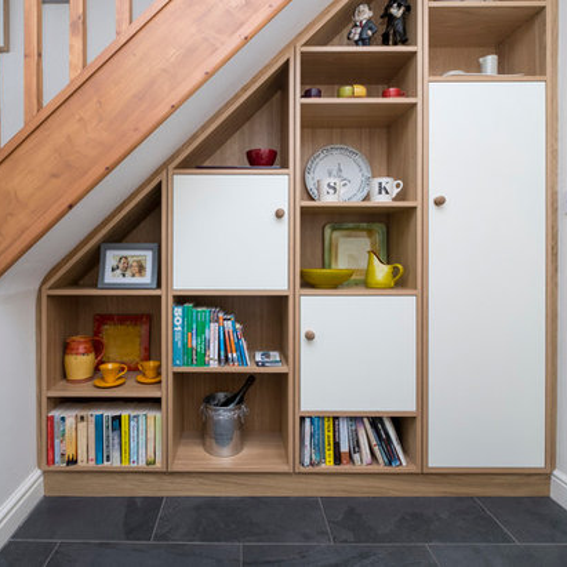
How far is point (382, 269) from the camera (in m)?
1.613
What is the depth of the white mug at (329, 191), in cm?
166.8
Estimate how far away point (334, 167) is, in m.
1.836
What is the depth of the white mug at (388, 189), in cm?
162.7
